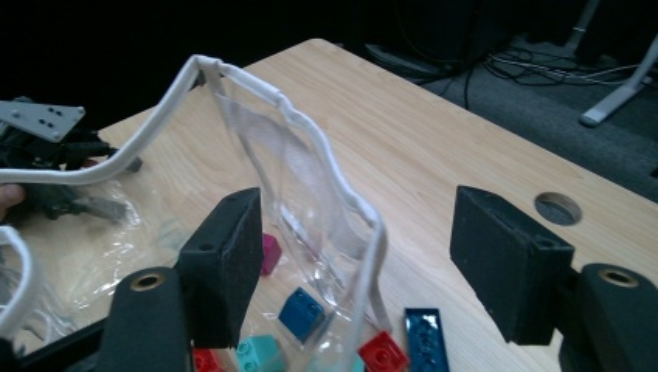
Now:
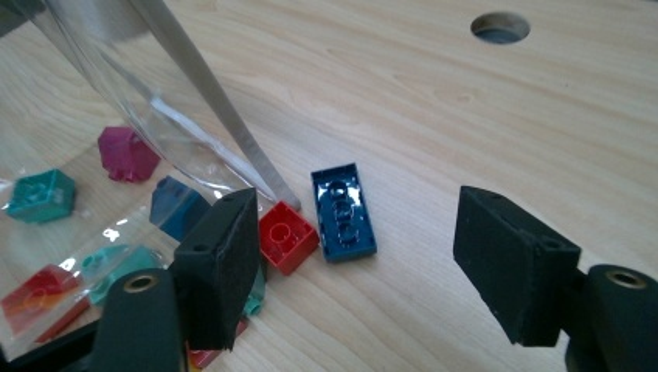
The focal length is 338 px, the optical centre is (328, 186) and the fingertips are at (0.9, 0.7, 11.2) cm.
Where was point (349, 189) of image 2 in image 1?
[433, 329]
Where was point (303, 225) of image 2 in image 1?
[398, 353]
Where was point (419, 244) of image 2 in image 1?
out of view
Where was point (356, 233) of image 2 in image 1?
[436, 370]
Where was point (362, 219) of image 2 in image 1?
[441, 357]
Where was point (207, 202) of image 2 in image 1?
[324, 313]
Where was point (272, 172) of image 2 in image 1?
[380, 306]
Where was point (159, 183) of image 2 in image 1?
[293, 293]
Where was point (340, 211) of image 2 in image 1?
[425, 346]
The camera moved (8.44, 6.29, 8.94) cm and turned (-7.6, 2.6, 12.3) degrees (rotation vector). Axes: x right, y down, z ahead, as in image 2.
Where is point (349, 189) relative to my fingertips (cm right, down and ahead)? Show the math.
In image 1: (433, 329)
Lens distortion: small
Without the rotation = (433, 329) rotated by (7.6, -2.6, -12.3) degrees = (434, 255)
Shift in x = 434 - 349 = 85 px
Pixels from centre = 434 - 328 = 106 px
Depth = (focal length × move right - pixels from centre × move ahead) / shift = (338 × 8.44 - 106 × 8.94) / 85 = (2852.72 - 947.64) / 85 = 1905.08 / 85 = 22.4 cm
Right of the camera = (x - centre x) × depth / focal length = (349 - 328) × 22.4 / 338 = 1.4 cm
Down from the camera = (y - centre y) × depth / focal length = (189 - 186) × 22.4 / 338 = 0.2 cm
Offset = (right, down, depth) - fingertips = (1.4, 0.2, 22.4) - (0.9, 0.7, 11.2) = (0.5, -0.5, 11.2) cm
Between the fingers? no
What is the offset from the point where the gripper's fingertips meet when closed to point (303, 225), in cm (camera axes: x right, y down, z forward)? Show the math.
In image 1: (398, 353)
Lens distortion: small
Without the rotation = (398, 353) rotated by (7.6, -2.6, -12.3) degrees = (406, 284)
Shift in x = 406 - 303 = 103 px
Pixels from centre = 406 - 328 = 78 px
Depth = (focal length × move right - pixels from centre × move ahead) / shift = (338 × 8.44 - 78 × 8.94) / 103 = (2852.72 - 697.32) / 103 = 2155.4 / 103 = 20.9 cm
Right of the camera = (x - centre x) × depth / focal length = (303 - 328) × 20.9 / 338 = -1.5 cm
Down from the camera = (y - centre y) × depth / focal length = (225 - 186) × 20.9 / 338 = 2.4 cm
Offset = (right, down, depth) - fingertips = (-1.5, 2.4, 20.9) - (0.9, 0.7, 11.2) = (-2.4, 1.7, 9.7) cm
Between the fingers? no
